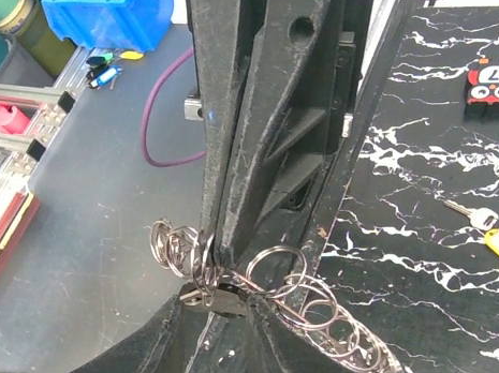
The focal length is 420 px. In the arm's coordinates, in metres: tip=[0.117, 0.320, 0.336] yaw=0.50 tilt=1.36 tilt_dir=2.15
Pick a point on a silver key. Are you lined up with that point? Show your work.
Silver key: at (482, 218)
Going straight down, the gripper lands at: (229, 319)
Offset right in the picture ≈ 0.186 m
Offset up in the picture ≈ 0.180 m
Picture right, in the arm's axes = (cos(yaw), sin(yaw)) = (cos(0.50), sin(0.50)) = (0.878, 0.479)
Picture up, in the arm's axes = (-sin(yaw), cos(yaw)) = (-0.479, 0.878)
Move = offset right × picture right + offset up × picture up = 0.186 × (0.878, 0.479) + 0.180 × (-0.479, 0.878) = (0.077, 0.247) m
Goal = tip + move = (0.117, 0.320) + (0.077, 0.247) = (0.194, 0.567) m
Length of the move = √(0.077² + 0.247²) = 0.259 m
Lined up (within 0.02 m)? 0.259 ≥ 0.02, so no
